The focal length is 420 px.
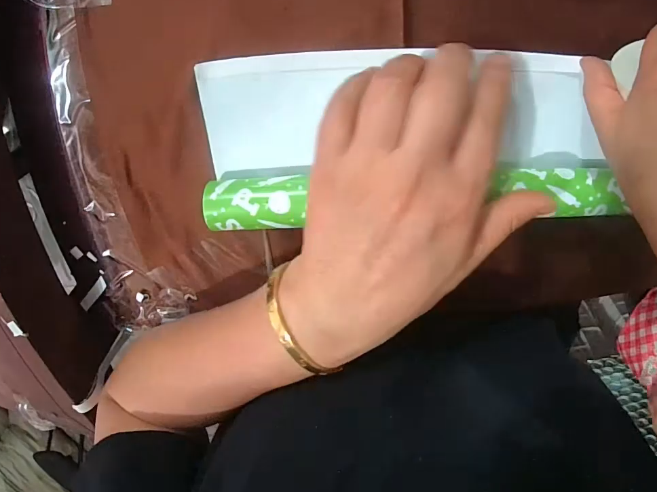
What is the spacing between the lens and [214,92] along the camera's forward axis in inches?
8.35

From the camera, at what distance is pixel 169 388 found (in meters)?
0.231

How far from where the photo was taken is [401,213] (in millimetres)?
161

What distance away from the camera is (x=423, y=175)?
0.158 meters

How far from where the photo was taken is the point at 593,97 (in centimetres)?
16.3

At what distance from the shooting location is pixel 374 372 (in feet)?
0.872

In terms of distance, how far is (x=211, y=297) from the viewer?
0.967 ft

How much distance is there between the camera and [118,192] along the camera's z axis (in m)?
0.256

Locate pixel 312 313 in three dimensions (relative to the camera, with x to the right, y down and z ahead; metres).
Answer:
(-0.008, 0.030, 0.186)

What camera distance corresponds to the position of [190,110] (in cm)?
22.1
